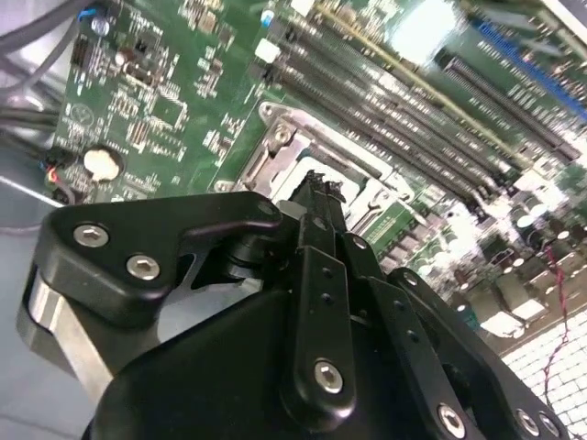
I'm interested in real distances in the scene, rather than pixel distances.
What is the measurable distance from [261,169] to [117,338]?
14.7cm

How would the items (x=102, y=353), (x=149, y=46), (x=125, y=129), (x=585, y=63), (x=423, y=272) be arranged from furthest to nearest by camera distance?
1. (x=423, y=272)
2. (x=125, y=129)
3. (x=149, y=46)
4. (x=585, y=63)
5. (x=102, y=353)

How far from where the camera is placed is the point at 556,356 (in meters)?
0.21

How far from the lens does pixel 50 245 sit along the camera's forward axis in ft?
0.21

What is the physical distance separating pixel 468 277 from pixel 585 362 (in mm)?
74

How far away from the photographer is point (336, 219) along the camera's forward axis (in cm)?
13.5

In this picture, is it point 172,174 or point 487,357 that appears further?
point 172,174

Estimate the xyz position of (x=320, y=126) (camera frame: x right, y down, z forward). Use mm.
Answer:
(15, -48, 191)

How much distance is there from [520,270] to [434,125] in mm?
122

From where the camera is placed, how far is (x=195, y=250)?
0.09 meters

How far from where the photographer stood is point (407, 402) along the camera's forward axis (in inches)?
2.65

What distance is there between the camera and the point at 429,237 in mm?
231

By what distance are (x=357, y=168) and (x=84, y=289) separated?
161mm

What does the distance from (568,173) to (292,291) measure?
196 mm

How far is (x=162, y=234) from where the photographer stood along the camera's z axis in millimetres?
81

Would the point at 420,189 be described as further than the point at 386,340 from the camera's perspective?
Yes

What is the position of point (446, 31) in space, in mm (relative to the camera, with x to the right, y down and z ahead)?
(70, -85, 164)

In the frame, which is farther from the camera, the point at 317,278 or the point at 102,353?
the point at 317,278

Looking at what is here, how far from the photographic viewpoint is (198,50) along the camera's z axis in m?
0.17

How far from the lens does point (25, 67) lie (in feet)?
0.66

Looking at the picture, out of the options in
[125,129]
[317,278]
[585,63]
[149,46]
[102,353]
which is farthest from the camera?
[125,129]

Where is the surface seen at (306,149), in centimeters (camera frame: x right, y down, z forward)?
(0.8, -3.7, 19.6)
